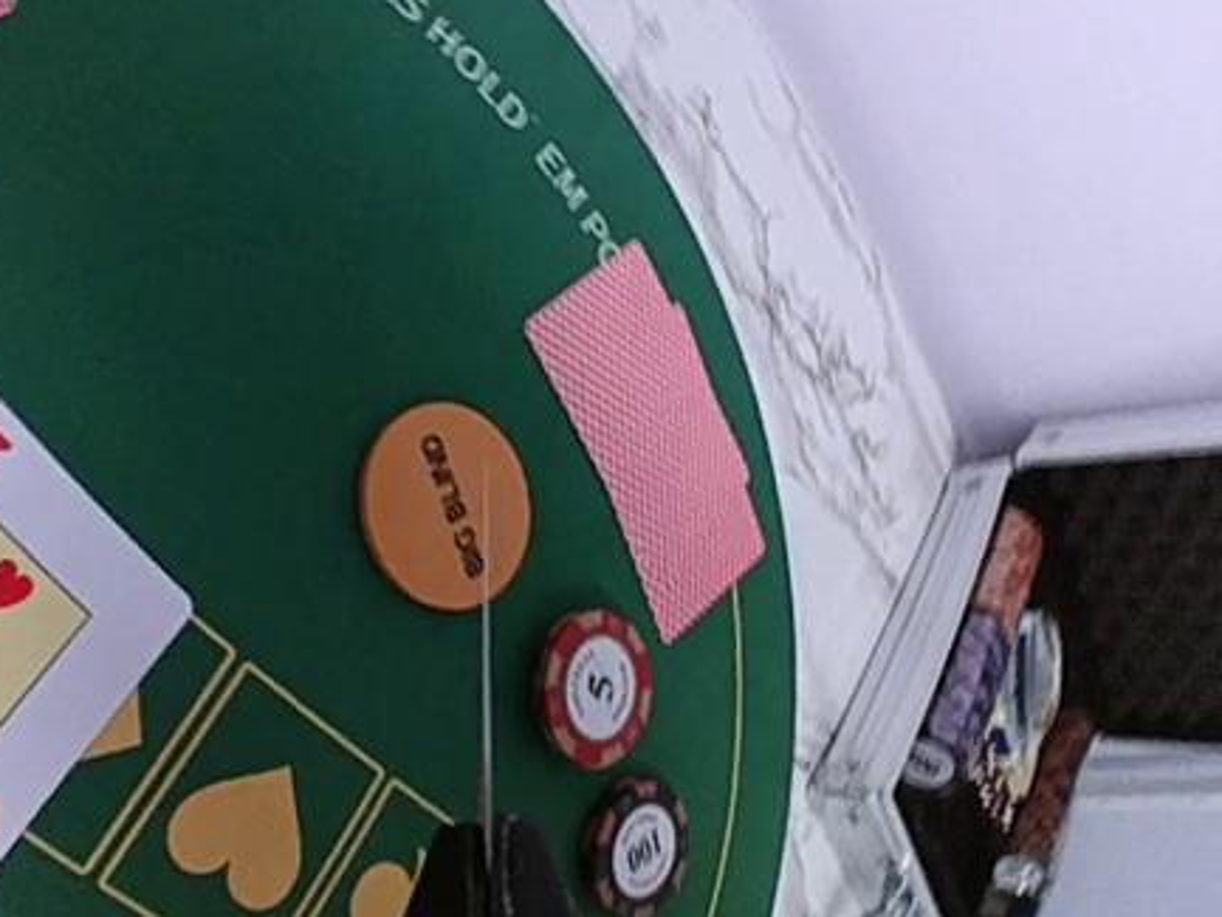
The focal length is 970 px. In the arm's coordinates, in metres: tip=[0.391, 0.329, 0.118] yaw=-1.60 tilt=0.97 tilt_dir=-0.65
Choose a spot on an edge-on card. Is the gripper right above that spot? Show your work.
Edge-on card: pixel (486, 633)
Spot straight below the gripper: (140, 763)
Offset right in the picture ≈ 0.085 m
Offset up in the picture ≈ 0.028 m
Picture right, in the arm's axes = (cos(yaw), sin(yaw)) = (cos(-1.60), sin(-1.60)) = (-0.029, -1.000)
Picture up, in the arm's axes = (-sin(yaw), cos(yaw)) = (1.000, -0.029)
Move = offset right × picture right + offset up × picture up = 0.085 × (-0.029, -1.000) + 0.028 × (1.000, -0.029) = (0.026, -0.086) m
New position = tip + move = (0.391, 0.329) + (0.026, -0.086) = (0.417, 0.243) m
Length of the move = √(0.026² + (-0.086)²) = 0.090 m
Lined up (within 0.02 m)? 0.090 ≥ 0.02, so no
